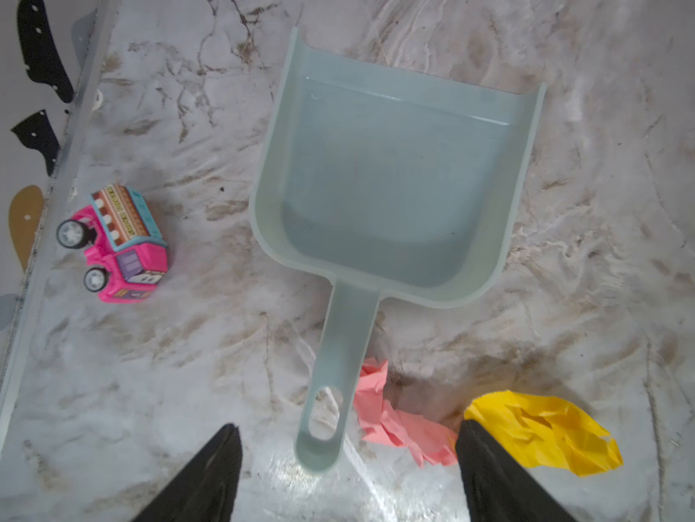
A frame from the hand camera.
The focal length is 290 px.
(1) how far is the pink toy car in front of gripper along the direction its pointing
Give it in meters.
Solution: ~0.071 m
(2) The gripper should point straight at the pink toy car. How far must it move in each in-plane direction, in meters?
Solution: left: 0.109 m; up: 0.037 m
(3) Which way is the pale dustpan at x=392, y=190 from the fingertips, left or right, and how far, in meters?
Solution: right: 0.025 m
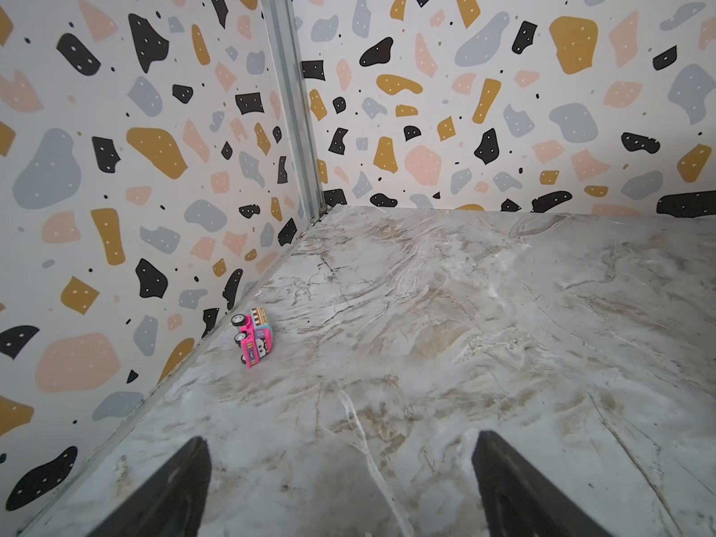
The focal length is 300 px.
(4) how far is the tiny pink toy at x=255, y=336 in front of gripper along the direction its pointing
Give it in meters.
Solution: ~0.163 m
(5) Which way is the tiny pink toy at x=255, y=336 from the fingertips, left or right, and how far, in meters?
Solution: left: 0.075 m
